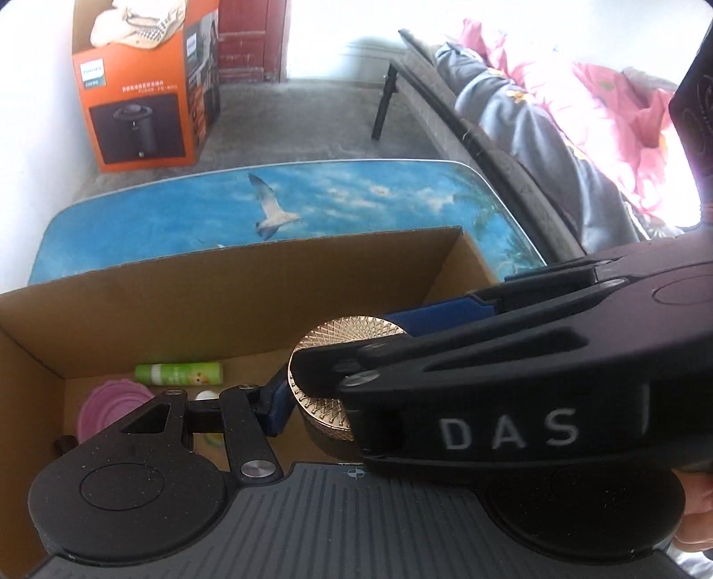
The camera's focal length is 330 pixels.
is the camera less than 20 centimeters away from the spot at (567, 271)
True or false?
true
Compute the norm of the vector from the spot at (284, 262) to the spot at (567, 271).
12.4 centimeters
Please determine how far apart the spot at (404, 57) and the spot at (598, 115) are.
72.1 centimeters
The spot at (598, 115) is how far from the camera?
47.4 centimeters
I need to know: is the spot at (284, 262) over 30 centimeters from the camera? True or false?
false
